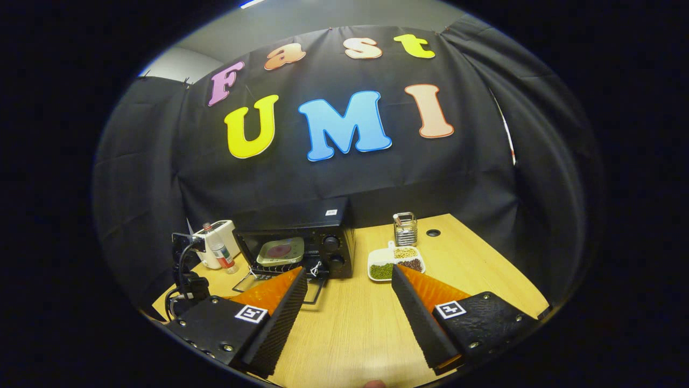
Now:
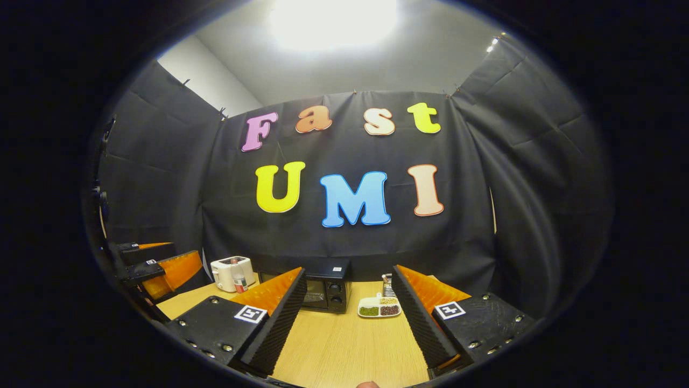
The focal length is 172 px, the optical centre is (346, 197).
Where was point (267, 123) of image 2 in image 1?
[232, 72]
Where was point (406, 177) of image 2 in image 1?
[403, 95]
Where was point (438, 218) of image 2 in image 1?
[449, 141]
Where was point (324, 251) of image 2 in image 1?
[316, 192]
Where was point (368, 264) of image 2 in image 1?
[372, 201]
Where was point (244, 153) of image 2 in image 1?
[211, 107]
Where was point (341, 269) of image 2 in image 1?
[337, 212]
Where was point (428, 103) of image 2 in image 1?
[417, 35]
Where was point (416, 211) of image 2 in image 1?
[422, 132]
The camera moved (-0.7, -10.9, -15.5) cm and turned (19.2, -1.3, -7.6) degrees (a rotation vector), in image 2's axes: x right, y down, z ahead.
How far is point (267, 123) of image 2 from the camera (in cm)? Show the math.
Same point in image 1: (232, 72)
Lens distortion: too large to triangulate
Depth ≈ 97.2 cm
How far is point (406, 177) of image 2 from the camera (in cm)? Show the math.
Same point in image 1: (403, 95)
Lens distortion: too large to triangulate
Depth ≈ 82.8 cm
